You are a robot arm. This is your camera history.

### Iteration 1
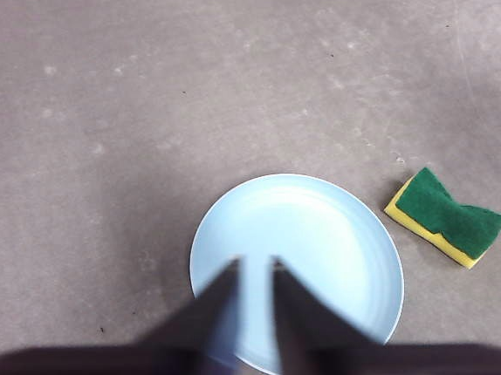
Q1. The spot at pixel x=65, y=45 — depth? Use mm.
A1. 539 mm.

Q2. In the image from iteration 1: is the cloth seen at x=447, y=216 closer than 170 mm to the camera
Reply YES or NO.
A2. NO.

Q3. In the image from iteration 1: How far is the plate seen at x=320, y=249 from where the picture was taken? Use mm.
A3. 408 mm.


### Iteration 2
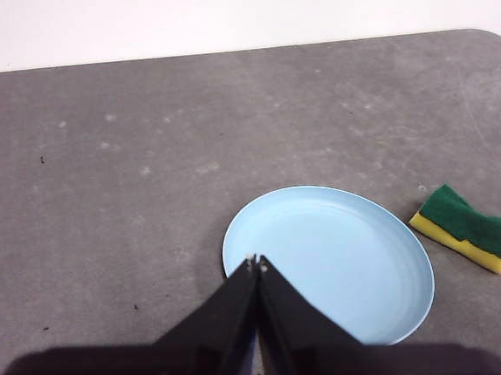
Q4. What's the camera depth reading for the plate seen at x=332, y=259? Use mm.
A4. 409 mm.


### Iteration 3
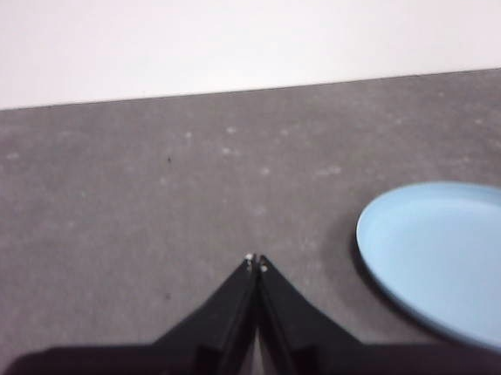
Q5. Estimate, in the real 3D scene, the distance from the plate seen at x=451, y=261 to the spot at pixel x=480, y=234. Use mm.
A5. 52 mm.

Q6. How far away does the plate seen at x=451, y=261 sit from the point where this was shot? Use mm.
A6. 336 mm.

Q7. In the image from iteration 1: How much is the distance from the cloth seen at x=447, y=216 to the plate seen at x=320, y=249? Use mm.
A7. 138 mm.


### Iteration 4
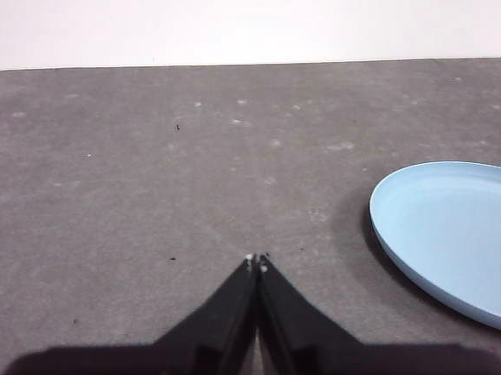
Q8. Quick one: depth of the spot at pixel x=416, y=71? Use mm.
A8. 743 mm.

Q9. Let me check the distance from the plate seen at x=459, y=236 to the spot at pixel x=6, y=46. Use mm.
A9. 755 mm.

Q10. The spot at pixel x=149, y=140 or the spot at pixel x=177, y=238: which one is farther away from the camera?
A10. The spot at pixel x=149, y=140.

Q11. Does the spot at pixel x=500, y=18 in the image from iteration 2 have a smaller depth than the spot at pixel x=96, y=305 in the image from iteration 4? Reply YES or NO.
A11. NO.


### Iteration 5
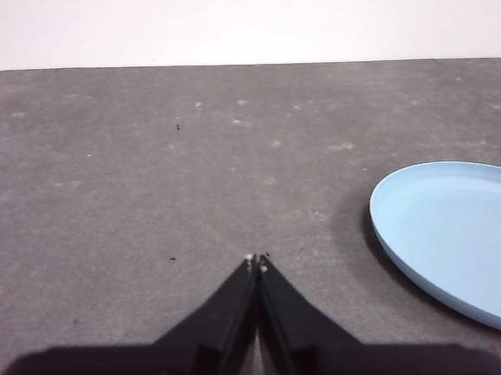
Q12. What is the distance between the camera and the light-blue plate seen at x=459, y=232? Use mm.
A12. 331 mm.

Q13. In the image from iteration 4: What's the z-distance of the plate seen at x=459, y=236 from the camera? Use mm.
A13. 328 mm.


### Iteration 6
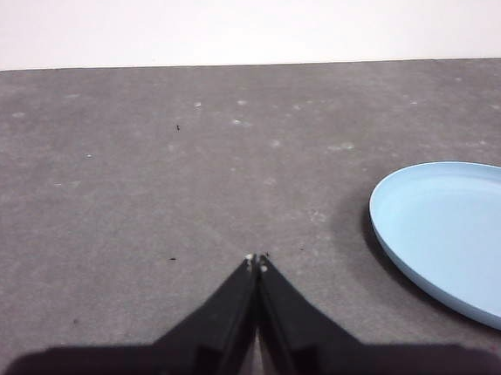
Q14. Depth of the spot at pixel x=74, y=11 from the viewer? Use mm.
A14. 685 mm.

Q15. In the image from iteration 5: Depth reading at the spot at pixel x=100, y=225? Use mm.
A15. 340 mm.

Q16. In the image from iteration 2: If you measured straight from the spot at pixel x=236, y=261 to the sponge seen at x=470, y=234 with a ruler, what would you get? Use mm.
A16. 252 mm.

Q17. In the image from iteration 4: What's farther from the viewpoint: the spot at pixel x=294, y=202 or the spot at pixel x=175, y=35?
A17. The spot at pixel x=175, y=35.

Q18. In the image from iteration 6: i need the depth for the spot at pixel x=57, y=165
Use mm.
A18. 426 mm.

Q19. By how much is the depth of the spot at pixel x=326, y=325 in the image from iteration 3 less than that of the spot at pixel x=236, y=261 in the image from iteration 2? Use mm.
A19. 305 mm.

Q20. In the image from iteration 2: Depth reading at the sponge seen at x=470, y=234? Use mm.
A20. 423 mm.

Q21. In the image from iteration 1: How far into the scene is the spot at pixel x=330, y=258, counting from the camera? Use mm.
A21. 403 mm.

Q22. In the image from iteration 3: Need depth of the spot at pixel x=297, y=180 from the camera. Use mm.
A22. 476 mm.

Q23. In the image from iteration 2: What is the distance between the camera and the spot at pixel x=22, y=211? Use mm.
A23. 441 mm.

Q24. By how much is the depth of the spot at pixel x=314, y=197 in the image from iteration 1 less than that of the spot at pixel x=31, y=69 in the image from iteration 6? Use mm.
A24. 280 mm.

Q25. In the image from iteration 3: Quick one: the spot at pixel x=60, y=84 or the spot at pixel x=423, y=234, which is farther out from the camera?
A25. The spot at pixel x=60, y=84.

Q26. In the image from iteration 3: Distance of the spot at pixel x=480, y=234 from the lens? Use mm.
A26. 364 mm.

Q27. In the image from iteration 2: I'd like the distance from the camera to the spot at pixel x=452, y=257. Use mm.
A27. 431 mm.

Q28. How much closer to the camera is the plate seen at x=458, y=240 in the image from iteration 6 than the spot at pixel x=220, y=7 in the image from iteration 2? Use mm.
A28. 443 mm.

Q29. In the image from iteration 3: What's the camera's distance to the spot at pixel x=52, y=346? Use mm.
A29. 280 mm.

